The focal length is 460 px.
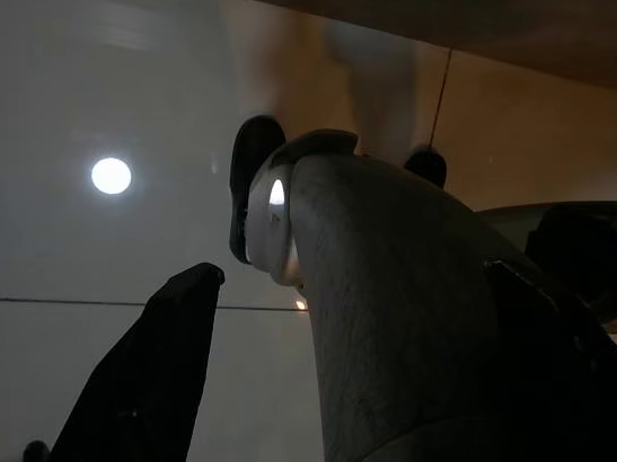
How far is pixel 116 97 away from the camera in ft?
1.818

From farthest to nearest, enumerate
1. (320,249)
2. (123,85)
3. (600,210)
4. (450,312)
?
(123,85), (600,210), (320,249), (450,312)

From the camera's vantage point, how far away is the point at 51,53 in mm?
528

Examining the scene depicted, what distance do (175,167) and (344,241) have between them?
47.3 cm

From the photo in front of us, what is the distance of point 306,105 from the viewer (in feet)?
1.941

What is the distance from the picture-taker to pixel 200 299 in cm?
9.8

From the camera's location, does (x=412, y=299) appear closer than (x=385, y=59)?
Yes

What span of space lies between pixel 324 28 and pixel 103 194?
0.346 meters

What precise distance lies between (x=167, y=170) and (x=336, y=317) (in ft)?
1.627

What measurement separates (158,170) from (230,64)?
161 mm

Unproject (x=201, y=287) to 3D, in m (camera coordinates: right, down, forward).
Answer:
(-0.023, 0.012, 0.100)

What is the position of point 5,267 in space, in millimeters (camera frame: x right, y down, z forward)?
(-371, 45, 570)

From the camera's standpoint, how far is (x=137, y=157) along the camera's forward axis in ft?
1.886

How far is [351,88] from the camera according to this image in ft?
1.954

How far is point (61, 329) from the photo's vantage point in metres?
0.606

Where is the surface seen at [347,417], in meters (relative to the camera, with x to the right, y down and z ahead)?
(0.010, 0.046, 0.113)

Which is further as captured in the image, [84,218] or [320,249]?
[84,218]

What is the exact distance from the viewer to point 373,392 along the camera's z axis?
111 mm

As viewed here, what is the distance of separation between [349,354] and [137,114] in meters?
0.522

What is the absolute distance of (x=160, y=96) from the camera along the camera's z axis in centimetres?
56.2

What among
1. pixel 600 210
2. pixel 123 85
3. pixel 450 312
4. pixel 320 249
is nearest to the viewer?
pixel 450 312

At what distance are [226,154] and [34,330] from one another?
0.332m

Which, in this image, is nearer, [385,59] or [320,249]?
[320,249]
